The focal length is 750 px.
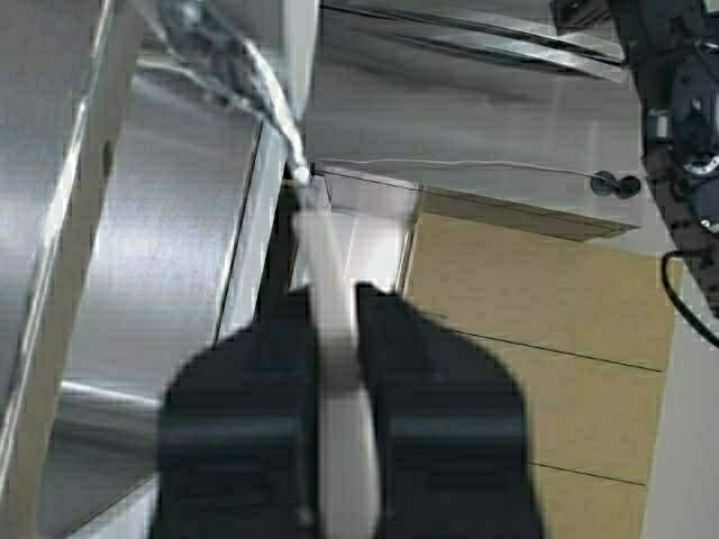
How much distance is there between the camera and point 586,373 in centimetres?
182.2

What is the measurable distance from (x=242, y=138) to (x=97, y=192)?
331 mm

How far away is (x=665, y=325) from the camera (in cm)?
182.7

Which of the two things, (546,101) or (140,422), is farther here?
(546,101)

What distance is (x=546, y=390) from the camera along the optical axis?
182.0 cm

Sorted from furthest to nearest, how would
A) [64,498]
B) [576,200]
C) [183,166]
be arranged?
[576,200] > [183,166] > [64,498]

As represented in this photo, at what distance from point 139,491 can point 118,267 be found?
237mm

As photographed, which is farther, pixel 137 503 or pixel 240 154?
pixel 240 154

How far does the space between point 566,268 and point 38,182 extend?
164.0cm

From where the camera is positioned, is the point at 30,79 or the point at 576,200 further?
the point at 576,200

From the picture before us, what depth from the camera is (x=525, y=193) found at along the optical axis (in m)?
1.60

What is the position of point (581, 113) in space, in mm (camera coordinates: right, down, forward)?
(479, -388, 1618)

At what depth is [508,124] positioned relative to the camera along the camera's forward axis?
1626 millimetres

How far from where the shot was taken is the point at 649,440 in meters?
1.84

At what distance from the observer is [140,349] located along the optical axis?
63.9 centimetres

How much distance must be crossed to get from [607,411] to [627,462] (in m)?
0.14

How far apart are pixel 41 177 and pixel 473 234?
1.57 meters

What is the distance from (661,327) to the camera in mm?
1825

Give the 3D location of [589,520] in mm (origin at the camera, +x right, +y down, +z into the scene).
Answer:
(559, 561, 1822)

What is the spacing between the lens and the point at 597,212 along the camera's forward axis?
1572 mm

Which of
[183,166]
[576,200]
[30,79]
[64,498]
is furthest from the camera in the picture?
[576,200]

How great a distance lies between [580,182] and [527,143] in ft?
0.47

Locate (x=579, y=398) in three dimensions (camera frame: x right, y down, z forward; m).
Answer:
(0.534, 0.261, 1.822)
